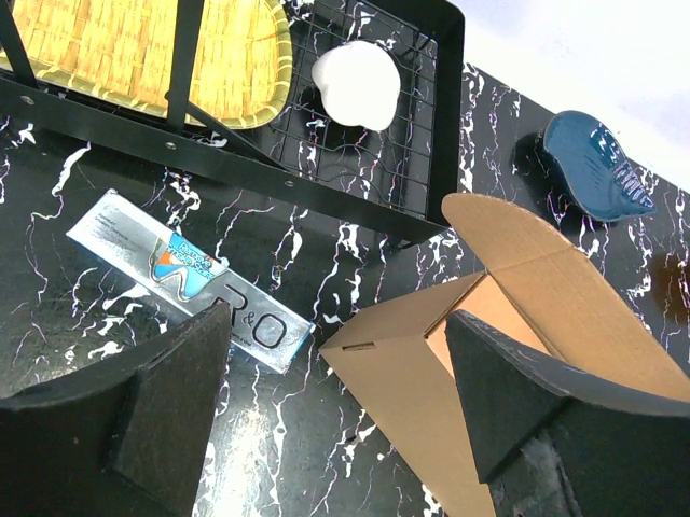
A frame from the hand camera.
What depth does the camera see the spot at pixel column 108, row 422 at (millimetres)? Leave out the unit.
73
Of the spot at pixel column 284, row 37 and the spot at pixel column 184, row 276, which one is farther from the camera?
spot at pixel column 284, row 37
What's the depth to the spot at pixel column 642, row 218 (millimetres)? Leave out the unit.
634
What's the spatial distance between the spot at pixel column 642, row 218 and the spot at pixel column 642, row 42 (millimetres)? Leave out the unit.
250
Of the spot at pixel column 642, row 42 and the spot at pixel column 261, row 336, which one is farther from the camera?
spot at pixel column 642, row 42
